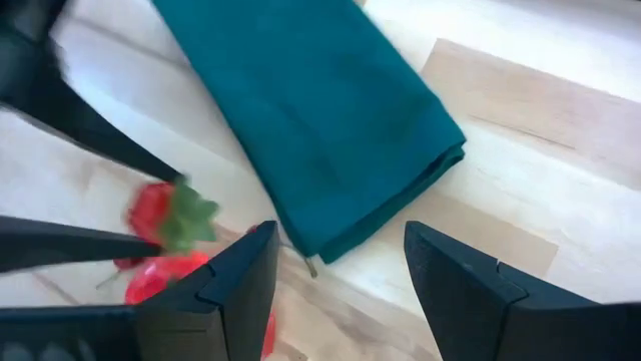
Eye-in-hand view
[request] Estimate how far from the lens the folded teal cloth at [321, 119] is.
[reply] 21.0 centimeters.
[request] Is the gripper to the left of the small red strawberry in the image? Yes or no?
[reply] No.
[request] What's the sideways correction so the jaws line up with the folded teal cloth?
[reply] 1.0 centimeters to the left.
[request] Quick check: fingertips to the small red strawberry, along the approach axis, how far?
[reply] 3.6 centimeters.
